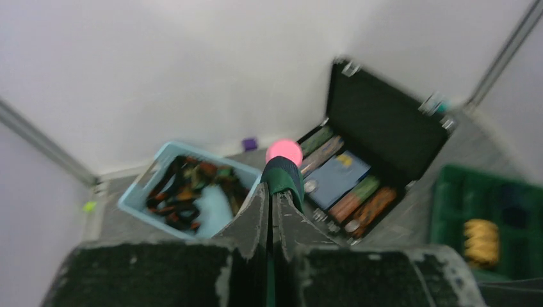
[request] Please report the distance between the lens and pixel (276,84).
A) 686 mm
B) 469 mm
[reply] A
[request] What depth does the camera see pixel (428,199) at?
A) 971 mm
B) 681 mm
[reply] B
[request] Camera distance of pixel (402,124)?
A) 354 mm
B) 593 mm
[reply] B
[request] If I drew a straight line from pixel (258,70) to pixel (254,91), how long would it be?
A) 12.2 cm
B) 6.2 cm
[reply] B
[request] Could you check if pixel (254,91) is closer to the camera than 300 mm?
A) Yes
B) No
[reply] B
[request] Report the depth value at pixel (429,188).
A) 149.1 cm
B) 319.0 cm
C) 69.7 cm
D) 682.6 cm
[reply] C
